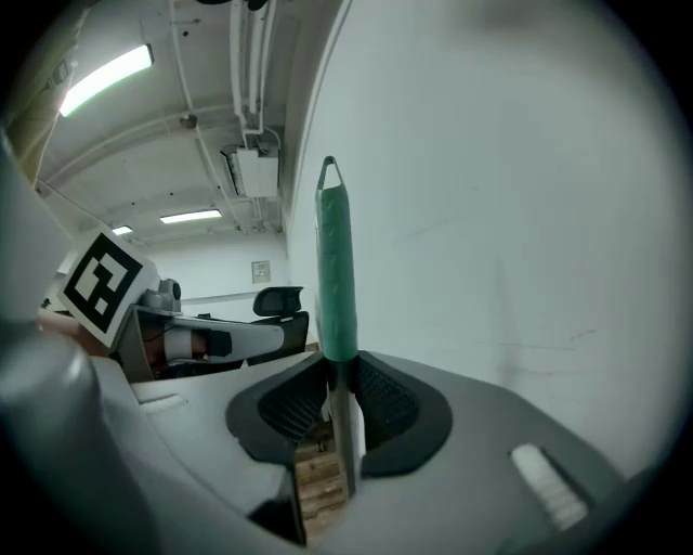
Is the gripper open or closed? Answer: closed on an object
How much greater is the camera distance to pixel x=209, y=311 than to pixel x=203, y=184, in cm? Format: JSON Answer: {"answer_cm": 122.8}
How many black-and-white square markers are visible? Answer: one
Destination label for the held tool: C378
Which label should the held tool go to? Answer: C378
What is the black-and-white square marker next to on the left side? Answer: a grey robot-like device
Tell me how far into the scene pixel x=457, y=362 sits, measured from the camera. Answer in cm. Format: JSON Answer: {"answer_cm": 19.7}
Depth-wise, which is further back, the green grip at x=337, y=272 or pixel x=219, y=232? Format: JSON Answer: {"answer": "pixel x=219, y=232"}
